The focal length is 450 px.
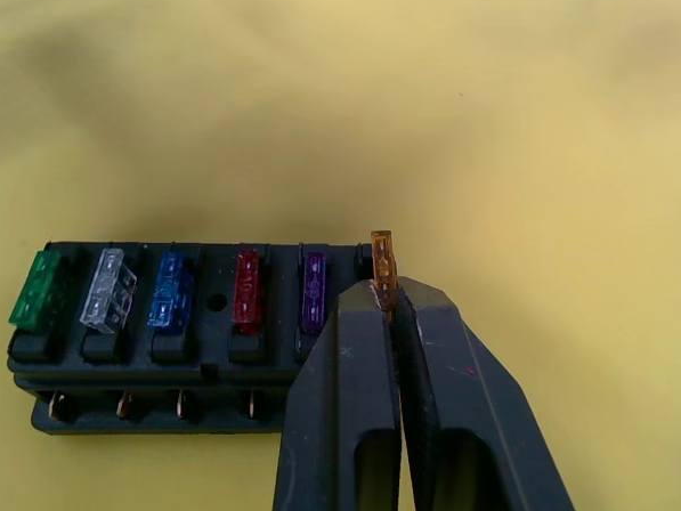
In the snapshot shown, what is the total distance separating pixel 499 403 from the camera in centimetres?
6.3

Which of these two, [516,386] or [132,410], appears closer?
[516,386]

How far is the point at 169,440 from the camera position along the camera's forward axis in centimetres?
12.1

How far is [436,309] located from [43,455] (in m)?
0.113

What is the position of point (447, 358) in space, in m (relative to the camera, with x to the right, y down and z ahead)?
(0.016, 0.016, 0.067)

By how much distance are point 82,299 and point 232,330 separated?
0.038m

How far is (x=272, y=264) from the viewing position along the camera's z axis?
118mm

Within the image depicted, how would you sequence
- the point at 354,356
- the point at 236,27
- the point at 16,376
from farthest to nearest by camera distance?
1. the point at 236,27
2. the point at 16,376
3. the point at 354,356

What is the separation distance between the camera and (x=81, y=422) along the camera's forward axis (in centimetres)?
11.1

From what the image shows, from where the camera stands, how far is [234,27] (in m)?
0.204

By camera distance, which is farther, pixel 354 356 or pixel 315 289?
pixel 315 289

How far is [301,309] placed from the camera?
0.353 ft

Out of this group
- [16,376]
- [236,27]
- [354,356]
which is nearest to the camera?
[354,356]

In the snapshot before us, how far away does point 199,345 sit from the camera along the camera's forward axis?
0.106 meters

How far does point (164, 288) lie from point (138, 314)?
10 millimetres

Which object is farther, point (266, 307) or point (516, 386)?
point (266, 307)

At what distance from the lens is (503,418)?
2.42 inches

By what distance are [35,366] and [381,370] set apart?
0.276 feet

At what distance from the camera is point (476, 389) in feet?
0.210

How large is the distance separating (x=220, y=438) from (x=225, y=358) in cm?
3.1

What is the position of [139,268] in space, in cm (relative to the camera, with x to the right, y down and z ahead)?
(-5.1, 0.3, 11.4)

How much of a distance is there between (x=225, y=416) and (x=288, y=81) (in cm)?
13.8

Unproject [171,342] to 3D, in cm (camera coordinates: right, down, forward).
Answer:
(-3.8, 2.0, 10.1)
